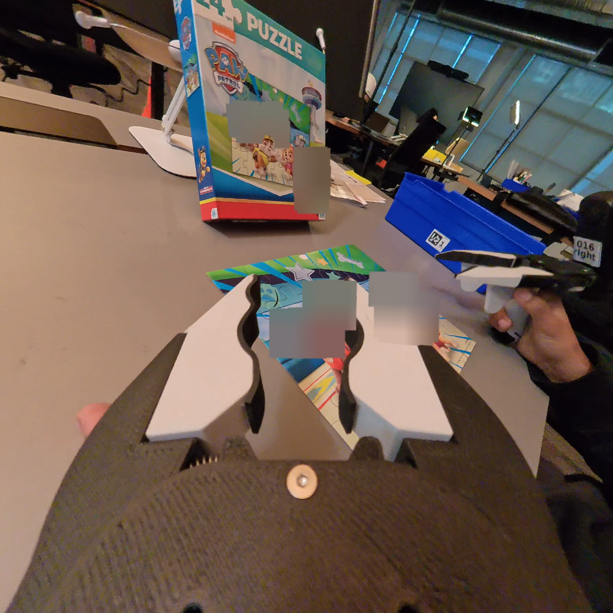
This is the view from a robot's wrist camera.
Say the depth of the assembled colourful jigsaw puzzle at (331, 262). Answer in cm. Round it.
36
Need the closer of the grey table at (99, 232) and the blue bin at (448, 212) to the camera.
grey table
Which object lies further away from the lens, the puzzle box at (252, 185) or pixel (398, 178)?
pixel (398, 178)
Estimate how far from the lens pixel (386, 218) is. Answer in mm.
602
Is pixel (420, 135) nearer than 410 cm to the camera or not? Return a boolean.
true
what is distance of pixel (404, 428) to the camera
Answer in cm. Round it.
6
